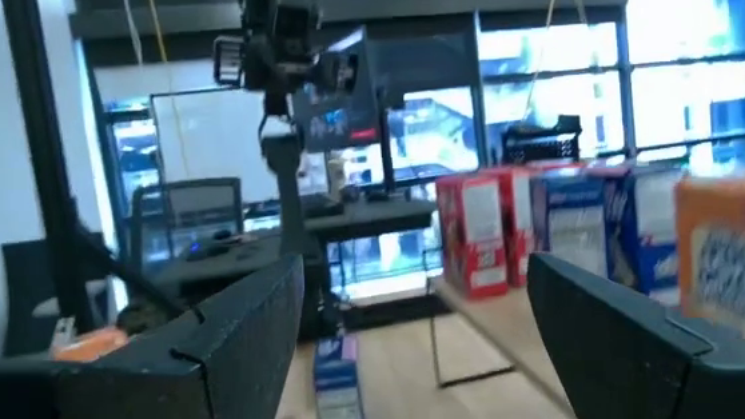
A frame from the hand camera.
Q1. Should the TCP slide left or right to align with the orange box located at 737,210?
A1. From what I can see, right.

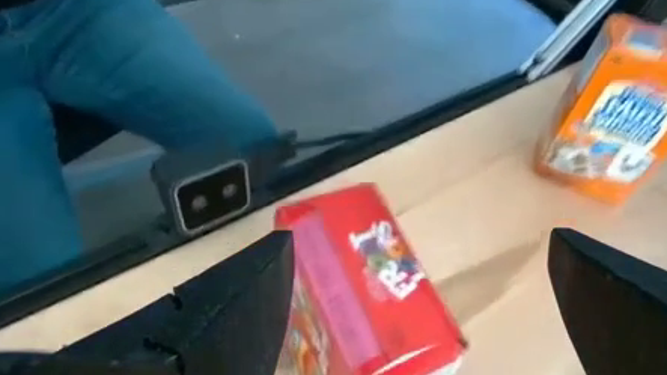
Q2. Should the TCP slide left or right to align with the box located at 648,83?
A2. From what I can see, right.

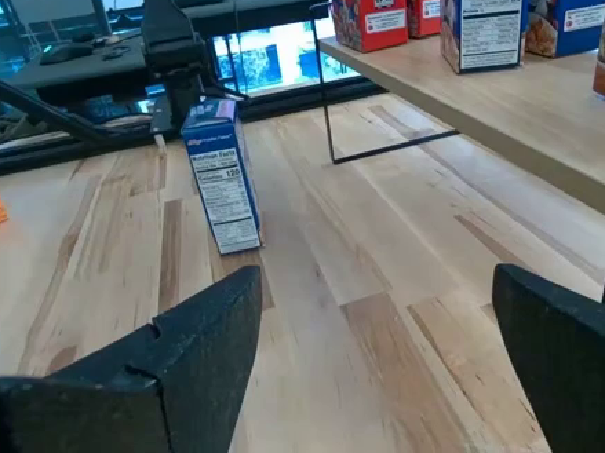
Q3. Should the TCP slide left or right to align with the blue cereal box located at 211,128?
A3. From what I can see, left.

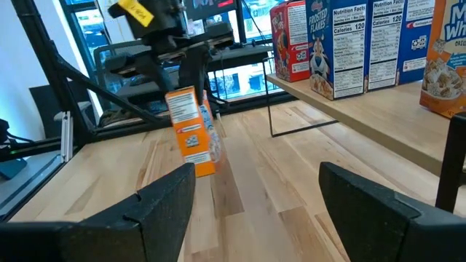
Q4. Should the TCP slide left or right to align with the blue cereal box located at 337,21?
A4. From what I can see, right.

